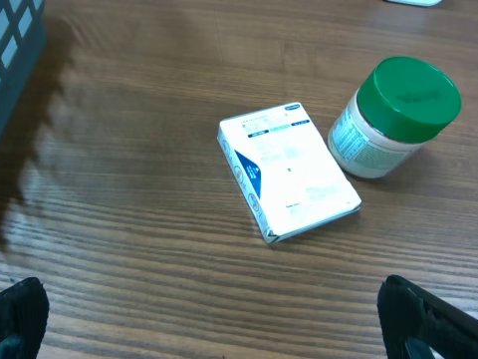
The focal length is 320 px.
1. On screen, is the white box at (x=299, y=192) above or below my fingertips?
Above.
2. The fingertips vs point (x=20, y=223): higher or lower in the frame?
Lower.
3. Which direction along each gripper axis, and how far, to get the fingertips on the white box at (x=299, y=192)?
Right: 6.6 cm, down: 4.8 cm, forward: 15.2 cm.
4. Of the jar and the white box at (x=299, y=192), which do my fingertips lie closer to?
The white box.
